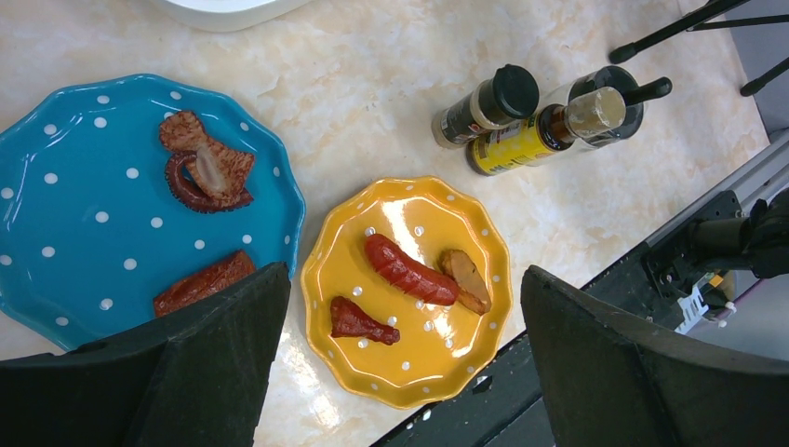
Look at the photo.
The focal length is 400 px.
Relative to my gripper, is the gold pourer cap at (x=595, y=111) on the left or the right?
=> right
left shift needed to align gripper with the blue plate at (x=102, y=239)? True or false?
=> true
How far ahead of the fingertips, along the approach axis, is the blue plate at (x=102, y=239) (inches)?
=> 3 in
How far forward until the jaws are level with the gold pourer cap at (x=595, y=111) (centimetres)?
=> 14 cm
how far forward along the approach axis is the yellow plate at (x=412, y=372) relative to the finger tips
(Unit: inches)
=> 2 in
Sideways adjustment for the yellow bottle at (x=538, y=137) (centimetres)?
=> right by 10 cm
